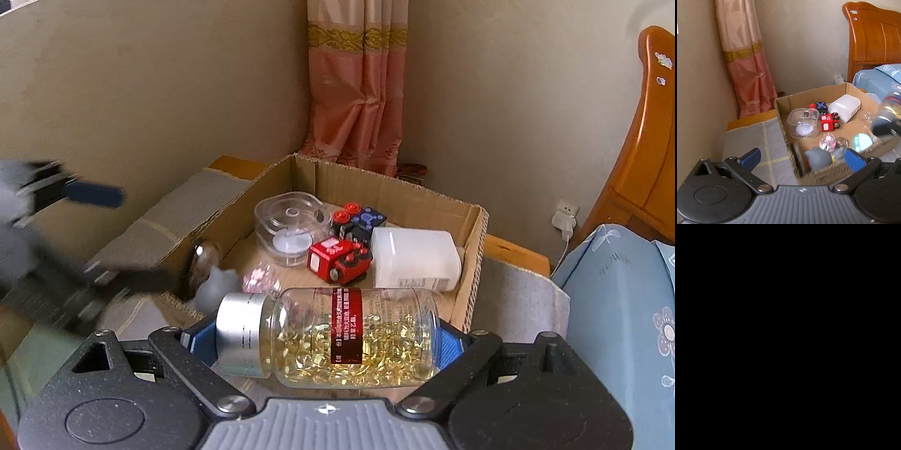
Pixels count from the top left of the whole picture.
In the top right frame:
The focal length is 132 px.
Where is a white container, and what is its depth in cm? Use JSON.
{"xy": [845, 107], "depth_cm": 33.6}
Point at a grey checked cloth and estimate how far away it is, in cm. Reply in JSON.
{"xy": [769, 137], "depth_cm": 35.0}
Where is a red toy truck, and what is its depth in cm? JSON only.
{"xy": [828, 122], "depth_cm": 31.3}
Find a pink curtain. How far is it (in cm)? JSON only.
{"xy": [746, 70], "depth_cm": 63.0}
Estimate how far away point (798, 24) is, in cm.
82.6
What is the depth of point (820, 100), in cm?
41.8
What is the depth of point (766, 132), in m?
0.36
